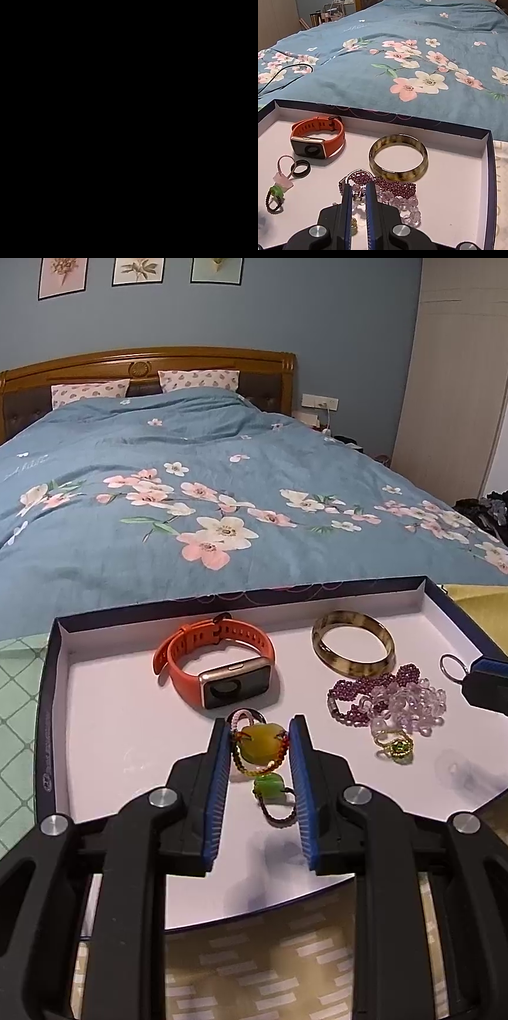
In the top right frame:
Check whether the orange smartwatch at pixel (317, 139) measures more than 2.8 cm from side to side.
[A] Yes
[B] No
A
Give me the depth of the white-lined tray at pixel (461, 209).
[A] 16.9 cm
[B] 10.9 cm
A
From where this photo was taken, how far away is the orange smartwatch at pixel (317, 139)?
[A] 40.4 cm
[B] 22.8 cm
B
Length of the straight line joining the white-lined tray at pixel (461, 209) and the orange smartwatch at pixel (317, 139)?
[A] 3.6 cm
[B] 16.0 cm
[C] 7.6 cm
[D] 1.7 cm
B
